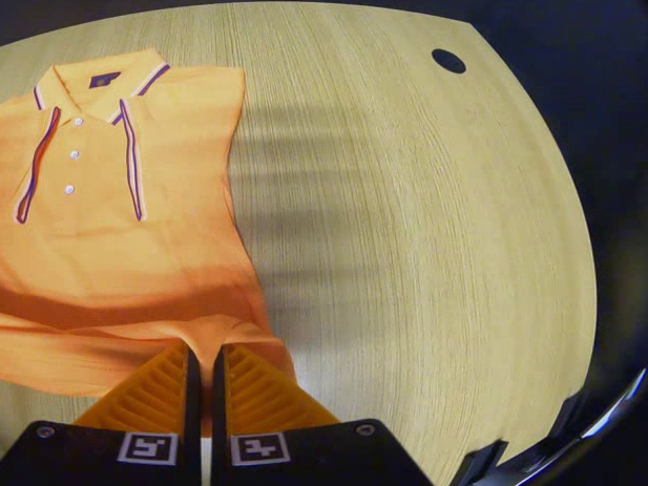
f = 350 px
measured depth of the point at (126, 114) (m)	0.257
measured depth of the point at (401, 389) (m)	0.250
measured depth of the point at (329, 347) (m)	0.247
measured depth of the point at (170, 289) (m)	0.228
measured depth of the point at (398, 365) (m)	0.255
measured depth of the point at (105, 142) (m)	0.248
